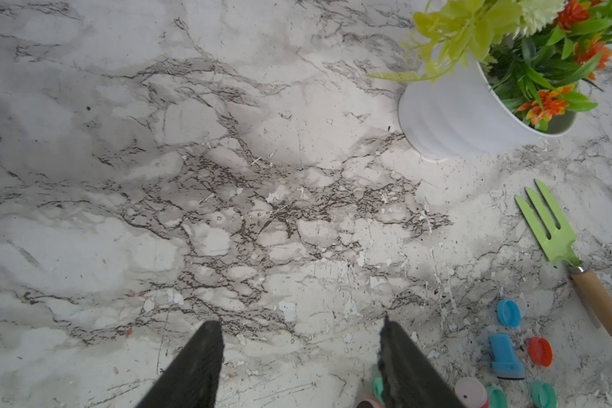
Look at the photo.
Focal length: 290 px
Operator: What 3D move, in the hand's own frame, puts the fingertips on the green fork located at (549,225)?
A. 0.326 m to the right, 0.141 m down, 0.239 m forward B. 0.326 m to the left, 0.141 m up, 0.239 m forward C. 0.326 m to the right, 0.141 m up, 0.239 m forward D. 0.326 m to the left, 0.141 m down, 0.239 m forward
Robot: A
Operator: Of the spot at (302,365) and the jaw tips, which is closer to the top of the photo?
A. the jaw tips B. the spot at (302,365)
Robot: A
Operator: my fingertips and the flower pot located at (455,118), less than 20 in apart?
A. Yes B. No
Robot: A
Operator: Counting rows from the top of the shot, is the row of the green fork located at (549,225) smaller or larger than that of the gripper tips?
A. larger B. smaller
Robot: B
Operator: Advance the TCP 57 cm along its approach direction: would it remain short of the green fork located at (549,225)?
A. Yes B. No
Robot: B
